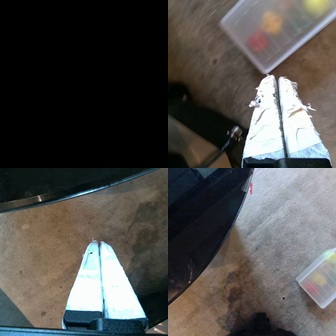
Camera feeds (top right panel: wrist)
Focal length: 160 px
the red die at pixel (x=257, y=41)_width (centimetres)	5.2
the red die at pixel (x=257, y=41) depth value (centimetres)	44.8
